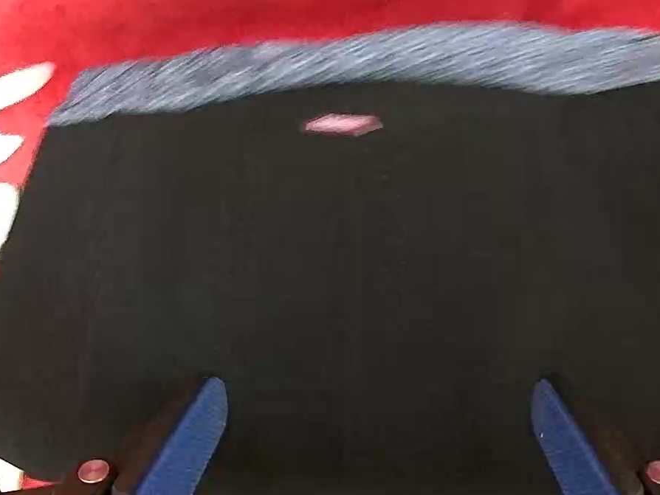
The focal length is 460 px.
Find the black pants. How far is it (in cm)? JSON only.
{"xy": [374, 284], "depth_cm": 13.9}
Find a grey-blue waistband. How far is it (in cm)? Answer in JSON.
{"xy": [448, 59], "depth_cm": 16.2}
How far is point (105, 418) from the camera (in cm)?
12.4
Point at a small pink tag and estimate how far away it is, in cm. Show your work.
Location: (341, 125)
Opposite edges: (304, 124), (382, 126)
Apparent span = √((382 - 304)² + (126 - 124)²) = 78 px
True span ≈ 2.8 cm
Distance = focal length · true span / apparent span = 460 · 2.8 / 78 = 16.5 cm
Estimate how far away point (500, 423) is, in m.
0.122
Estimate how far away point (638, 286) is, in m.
0.131
